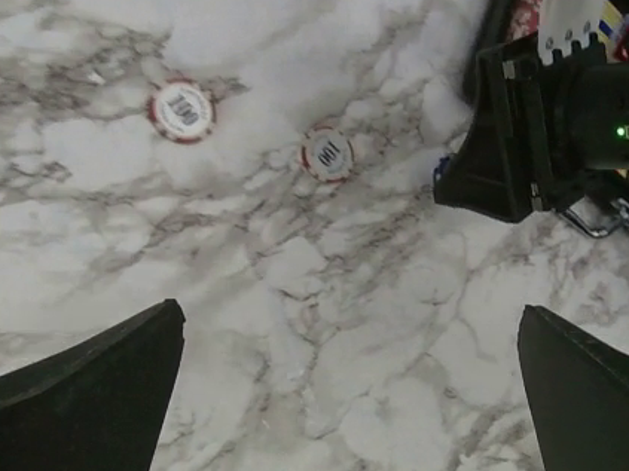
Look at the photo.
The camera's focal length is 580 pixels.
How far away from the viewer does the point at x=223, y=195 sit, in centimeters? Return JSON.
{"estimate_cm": 37.7}
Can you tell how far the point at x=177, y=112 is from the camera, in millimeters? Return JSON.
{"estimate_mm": 371}
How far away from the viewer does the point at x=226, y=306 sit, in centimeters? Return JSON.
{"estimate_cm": 36.7}
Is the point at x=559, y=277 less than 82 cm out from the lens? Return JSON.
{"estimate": true}
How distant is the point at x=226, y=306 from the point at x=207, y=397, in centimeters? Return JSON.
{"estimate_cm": 5.5}
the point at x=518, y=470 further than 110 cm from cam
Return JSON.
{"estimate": false}
